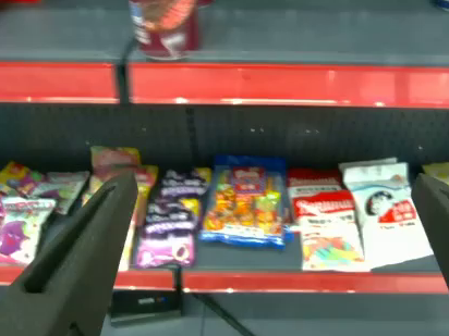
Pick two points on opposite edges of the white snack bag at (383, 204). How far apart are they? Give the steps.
Actual size ≈ 21.0 cm
Opposite edges: (373, 165), (400, 263)
Size in the image = √((400 − 373)² + (263 − 165)²) = 102 px
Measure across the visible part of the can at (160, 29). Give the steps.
Actual size ≈ 6.2 cm
Opposite edges: (134, 29), (197, 29)
Size in the image = 197 − 134 = 63 px
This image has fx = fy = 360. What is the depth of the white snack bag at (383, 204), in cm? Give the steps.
Depth = focal length × actual size ÷ size in the image = 360 × 21.0 ÷ 102 = 74.1 cm
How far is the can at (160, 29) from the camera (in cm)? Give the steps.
Depth = focal length × actual size ÷ size in the image = 360 × 6.2 ÷ 63 = 35.4 cm
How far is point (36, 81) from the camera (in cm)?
37.4
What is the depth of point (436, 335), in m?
0.970
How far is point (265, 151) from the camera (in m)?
0.812
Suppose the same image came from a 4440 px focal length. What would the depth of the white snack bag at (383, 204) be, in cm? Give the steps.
Depth = focal length × actual size ÷ size in the image = 4440 × 21.0 ÷ 102 = 914.1 cm
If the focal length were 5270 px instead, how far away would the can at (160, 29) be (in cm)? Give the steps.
Depth = focal length × actual size ÷ size in the image = 5270 × 6.2 ÷ 63 = 518.6 cm
